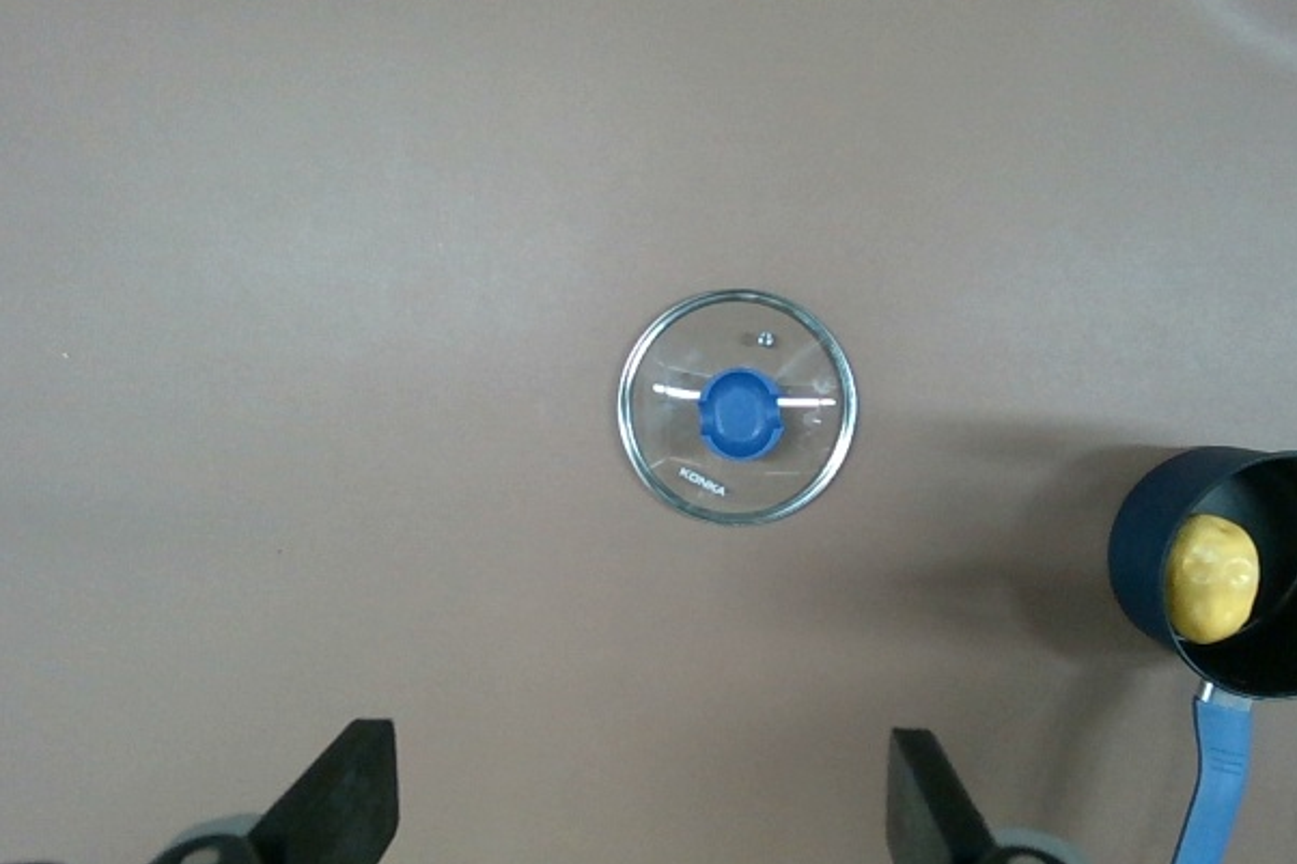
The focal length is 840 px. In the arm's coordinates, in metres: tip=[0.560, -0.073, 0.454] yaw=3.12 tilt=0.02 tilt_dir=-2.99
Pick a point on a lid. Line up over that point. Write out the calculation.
Lid: pixel (735, 395)
Going straight down, the gripper lands at: (673, 491)
Offset right in the picture ≈ 0.044 m
Offset up in the picture ≈ 0.070 m
Picture right, in the arm's axes = (cos(yaw), sin(yaw)) = (cos(3.12), sin(3.12)) = (-1.000, 0.022)
Picture up, in the arm's axes = (-sin(yaw), cos(yaw)) = (-0.022, -1.000)
Move = offset right · picture right + offset up · picture up = 0.044 · (-1.000, 0.022) + 0.070 · (-0.022, -1.000) = (-0.046, -0.069) m
Goal = tip + move = (0.560, -0.073) + (-0.046, -0.069) = (0.514, -0.142) m
Length of the move = √((-0.046)² + (-0.069)²) = 0.083 m
Lined up already (within 0.02 m)? 0.083 ≥ 0.02, so no
